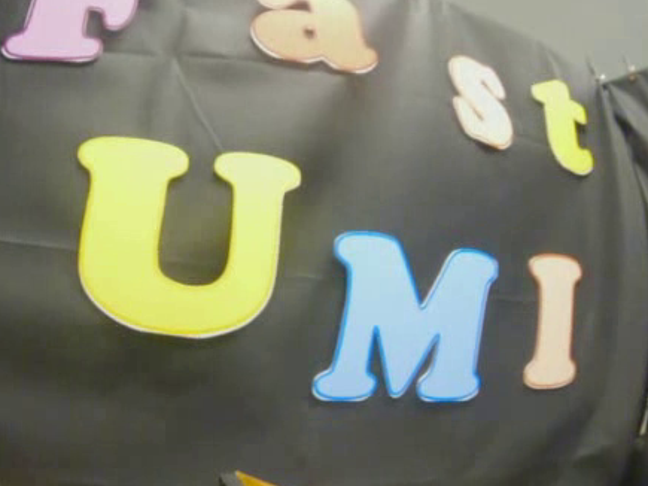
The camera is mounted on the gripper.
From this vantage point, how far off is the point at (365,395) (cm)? The camera is 78.6 centimeters from the point at (365,395).
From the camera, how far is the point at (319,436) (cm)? Its depth is about 74.5 centimeters.
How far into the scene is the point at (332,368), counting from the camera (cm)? Estimated at 76.5 centimeters.
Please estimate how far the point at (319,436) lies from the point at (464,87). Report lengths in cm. 82.5 centimeters or so.
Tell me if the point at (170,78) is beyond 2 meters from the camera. No.
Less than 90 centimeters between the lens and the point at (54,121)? Yes.
